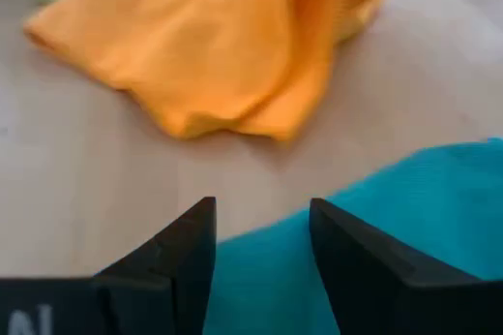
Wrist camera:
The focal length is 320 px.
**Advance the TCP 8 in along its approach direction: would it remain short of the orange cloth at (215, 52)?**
No.

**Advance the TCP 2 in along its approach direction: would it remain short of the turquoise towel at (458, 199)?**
No.

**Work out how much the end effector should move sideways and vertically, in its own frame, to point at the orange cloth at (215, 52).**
2.6 cm left, then 5.0 cm up.

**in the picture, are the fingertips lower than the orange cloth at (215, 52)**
Yes.

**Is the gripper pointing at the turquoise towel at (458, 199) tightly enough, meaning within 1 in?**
No.

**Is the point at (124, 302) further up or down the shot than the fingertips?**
Down.

